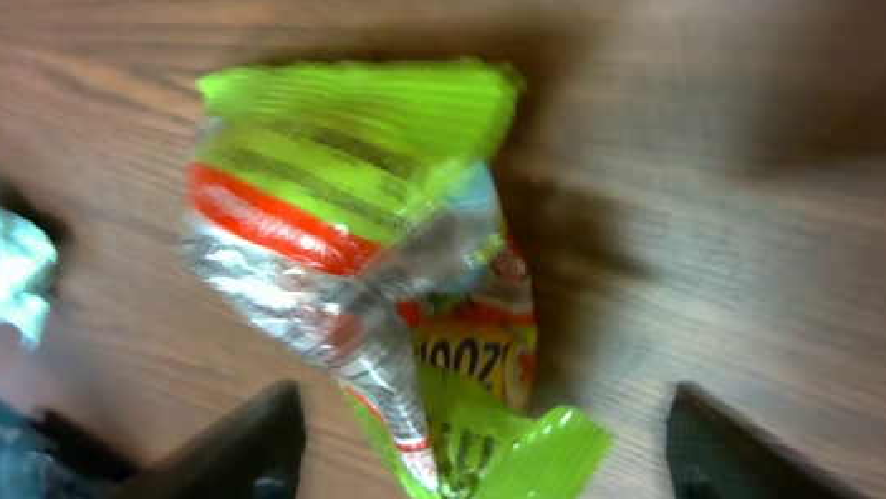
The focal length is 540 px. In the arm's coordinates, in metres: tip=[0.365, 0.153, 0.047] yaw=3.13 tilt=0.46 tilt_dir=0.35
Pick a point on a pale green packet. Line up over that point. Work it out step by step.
Pale green packet: at (517, 461)
Going straight down, the gripper lands at: (573, 243)
Error right in the image ≈ 0.004 m
Error up in the image ≈ -0.027 m
Image right, in the arm's axes = (cos(yaw), sin(yaw)) = (cos(3.13), sin(3.13)) = (-1.000, 0.012)
Image up, in the arm's axes = (-sin(yaw), cos(yaw)) = (-0.012, -1.000)
Move = error right * image right + error up * image up = 0.004 * (-1.000, 0.012) + (-0.027) * (-0.012, -1.000) = (-0.004, 0.027) m
Target = tip + move = (0.365, 0.153) + (-0.004, 0.027) = (0.361, 0.180) m
Length of the move = sqrt((-0.004)^2 + 0.027^2) = 0.027 m
Already lined up (within 0.02 m)? 0.027 >= 0.02, so no
